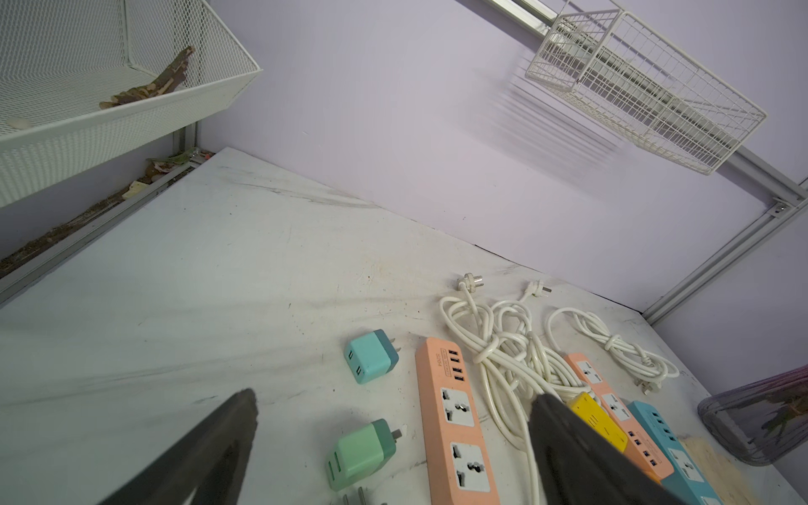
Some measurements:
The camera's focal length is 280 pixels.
the pink socket strip approach depth from the gripper tips - 4.6 inches
lateral move to align with the pink socket strip - right: 2.3 inches
Wrist image vertical direction from the gripper axis for the pink socket strip - down
